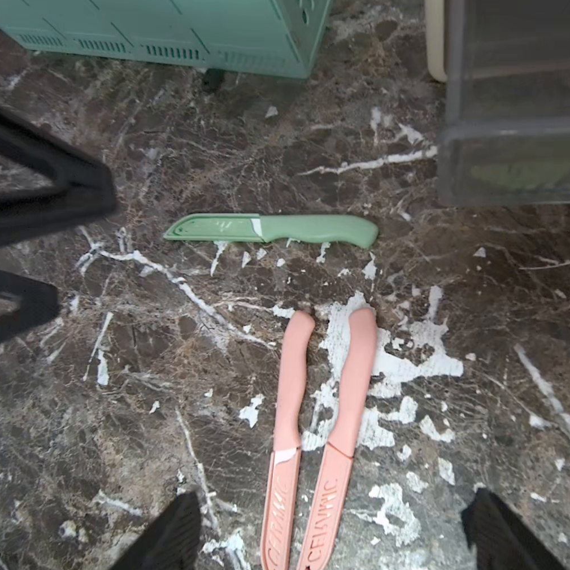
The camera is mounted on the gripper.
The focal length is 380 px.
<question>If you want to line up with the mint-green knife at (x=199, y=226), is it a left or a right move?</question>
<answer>Pretty sure it's left.</answer>
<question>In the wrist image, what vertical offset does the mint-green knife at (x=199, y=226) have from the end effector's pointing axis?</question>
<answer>The mint-green knife at (x=199, y=226) is 0.3 centimeters up.</answer>
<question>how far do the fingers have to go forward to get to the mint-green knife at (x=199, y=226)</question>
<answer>I'd say 22.8 centimeters.</answer>
